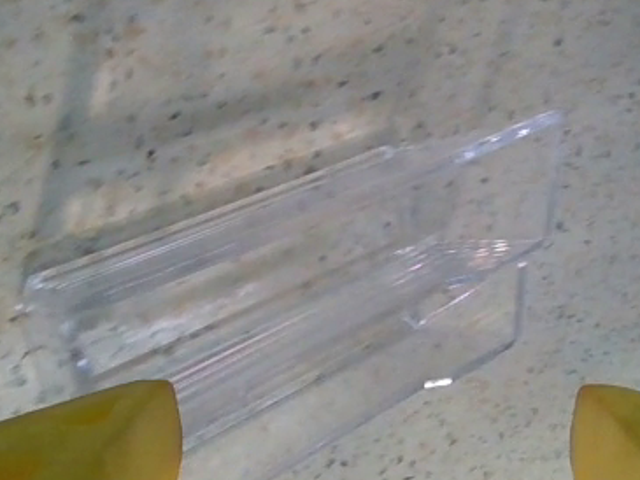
Give me the direct distance from the point at column 48, row 288 to the point at column 619, row 473. I need it in cm.
Answer:
That's roughly 12.4 cm.
Judging by depth only, is the point at column 258, row 134 nearer to the viewer than the point at column 453, row 412? (yes/no)
Answer:
Yes.
in the picture how much farther away the point at column 223, row 451 is than the point at column 16, row 347
I need it in cm.
Answer:
3.9 cm more distance.
Does the point at column 619, row 473 or the point at column 48, row 288 sit farther from the camera?
Answer:
The point at column 48, row 288 is farther.
Is the point at column 423, row 49 nearer than 9.7 cm to the camera or not? (yes/no)
Answer:
No.
